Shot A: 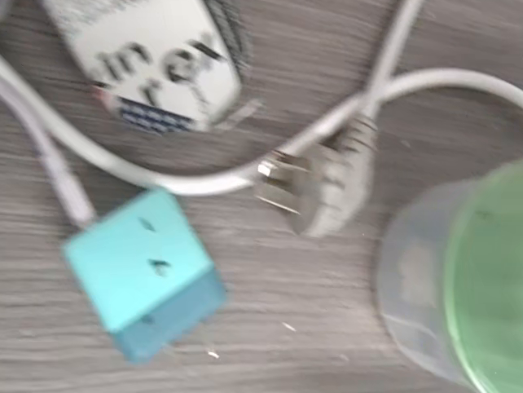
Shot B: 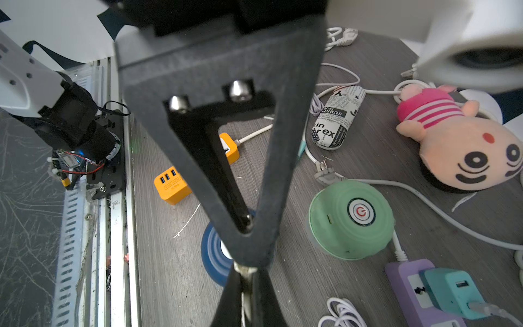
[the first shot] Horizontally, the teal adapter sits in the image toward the left.
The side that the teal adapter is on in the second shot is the right.
